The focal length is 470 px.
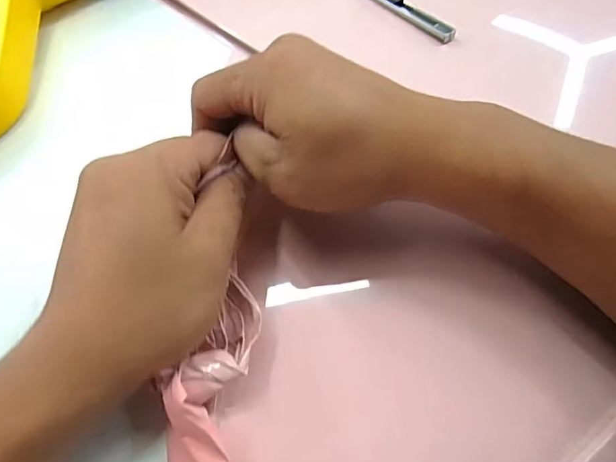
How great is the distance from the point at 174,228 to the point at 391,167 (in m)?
0.09

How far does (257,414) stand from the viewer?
0.21 metres

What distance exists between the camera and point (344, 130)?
0.18 metres

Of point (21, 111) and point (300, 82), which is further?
point (21, 111)

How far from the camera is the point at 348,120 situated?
0.18 meters

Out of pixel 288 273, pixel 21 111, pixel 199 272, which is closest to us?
pixel 199 272

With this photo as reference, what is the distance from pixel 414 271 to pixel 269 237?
0.08m

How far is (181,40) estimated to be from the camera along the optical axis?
0.34m

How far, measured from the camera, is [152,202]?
170 mm

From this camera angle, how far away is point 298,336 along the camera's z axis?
0.742ft

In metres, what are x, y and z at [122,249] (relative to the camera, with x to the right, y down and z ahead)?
(-0.066, 0.007, 0.163)

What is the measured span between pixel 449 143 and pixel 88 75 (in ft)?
0.90

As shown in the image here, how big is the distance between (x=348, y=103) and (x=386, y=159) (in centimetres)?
2.7

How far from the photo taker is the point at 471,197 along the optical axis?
0.20m

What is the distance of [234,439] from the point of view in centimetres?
20.7

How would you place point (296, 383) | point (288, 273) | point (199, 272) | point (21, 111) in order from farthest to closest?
point (21, 111)
point (288, 273)
point (296, 383)
point (199, 272)

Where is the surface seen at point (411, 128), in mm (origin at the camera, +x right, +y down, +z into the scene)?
(41, -42, 190)

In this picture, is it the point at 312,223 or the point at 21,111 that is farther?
the point at 21,111

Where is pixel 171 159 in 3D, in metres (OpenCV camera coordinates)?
(-0.054, -0.029, 0.181)

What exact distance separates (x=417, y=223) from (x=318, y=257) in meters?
0.05

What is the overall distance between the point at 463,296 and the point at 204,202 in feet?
0.43

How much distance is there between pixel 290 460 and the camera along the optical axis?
8.09 inches

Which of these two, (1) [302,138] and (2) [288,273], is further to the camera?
(2) [288,273]
